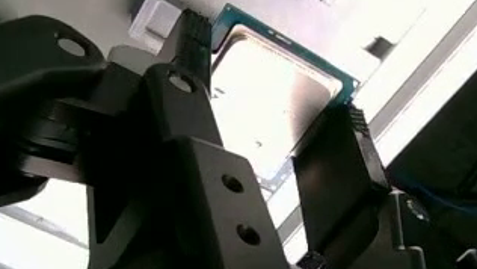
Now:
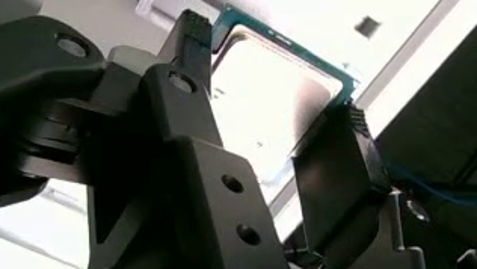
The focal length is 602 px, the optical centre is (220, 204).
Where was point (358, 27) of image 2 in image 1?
[369, 48]
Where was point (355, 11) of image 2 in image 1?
[366, 31]
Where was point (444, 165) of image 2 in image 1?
[448, 171]
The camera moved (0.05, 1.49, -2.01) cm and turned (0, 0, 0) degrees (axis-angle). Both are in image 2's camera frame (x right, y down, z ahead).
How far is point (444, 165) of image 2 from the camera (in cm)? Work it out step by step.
Same point in image 1: (448, 171)
Lens distortion: small
Corrected for the turn = (448, 171) rotated by (0, 0, 0) degrees = (448, 171)
Parallax in y = 171 − 165 = 6 px, too small to triangulate
Depth by eye ≈ 130.4 cm
